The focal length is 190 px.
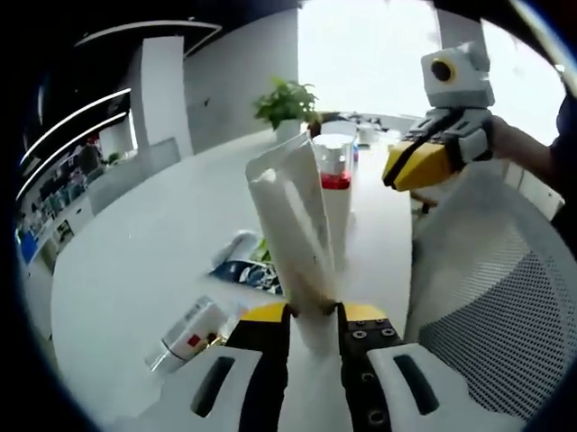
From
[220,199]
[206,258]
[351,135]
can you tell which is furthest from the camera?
[351,135]

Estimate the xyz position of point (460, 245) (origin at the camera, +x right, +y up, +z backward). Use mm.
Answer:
(192, -29, -186)

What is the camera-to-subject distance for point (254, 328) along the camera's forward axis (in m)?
0.079

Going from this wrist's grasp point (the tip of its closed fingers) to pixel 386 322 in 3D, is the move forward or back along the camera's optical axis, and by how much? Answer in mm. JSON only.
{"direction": "back", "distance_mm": 45}

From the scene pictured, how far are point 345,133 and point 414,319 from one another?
0.606 metres

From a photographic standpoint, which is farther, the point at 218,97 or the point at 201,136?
the point at 201,136

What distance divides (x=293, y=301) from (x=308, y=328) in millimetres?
30

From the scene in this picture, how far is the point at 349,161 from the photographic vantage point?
182 millimetres

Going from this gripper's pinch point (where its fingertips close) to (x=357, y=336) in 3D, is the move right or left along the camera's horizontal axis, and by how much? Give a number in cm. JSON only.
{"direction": "right", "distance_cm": 2.4}

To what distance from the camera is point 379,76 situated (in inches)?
60.71

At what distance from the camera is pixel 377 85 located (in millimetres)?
1607

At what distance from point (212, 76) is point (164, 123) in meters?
1.067

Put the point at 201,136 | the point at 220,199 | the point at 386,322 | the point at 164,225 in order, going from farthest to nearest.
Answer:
the point at 201,136 > the point at 220,199 > the point at 164,225 > the point at 386,322

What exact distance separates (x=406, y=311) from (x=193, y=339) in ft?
0.797

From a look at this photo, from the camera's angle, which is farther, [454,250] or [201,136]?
[201,136]

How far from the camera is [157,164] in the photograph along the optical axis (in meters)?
1.337

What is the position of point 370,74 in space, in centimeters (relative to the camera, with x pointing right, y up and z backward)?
(67.5, 163.0, -156.0)

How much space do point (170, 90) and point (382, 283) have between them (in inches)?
117.96

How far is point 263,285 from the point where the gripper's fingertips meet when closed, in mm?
124

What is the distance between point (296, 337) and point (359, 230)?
0.206 m

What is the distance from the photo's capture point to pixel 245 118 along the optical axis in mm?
2311

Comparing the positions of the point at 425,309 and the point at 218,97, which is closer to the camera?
the point at 425,309

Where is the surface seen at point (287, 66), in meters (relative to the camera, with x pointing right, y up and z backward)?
(-0.266, 1.927, -1.769)

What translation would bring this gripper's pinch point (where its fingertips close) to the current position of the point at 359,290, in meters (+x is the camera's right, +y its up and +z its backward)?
(0.066, -0.034, -0.098)

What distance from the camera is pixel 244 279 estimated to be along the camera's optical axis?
9.40 inches

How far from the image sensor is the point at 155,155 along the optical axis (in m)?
1.296

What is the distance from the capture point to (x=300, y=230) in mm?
79
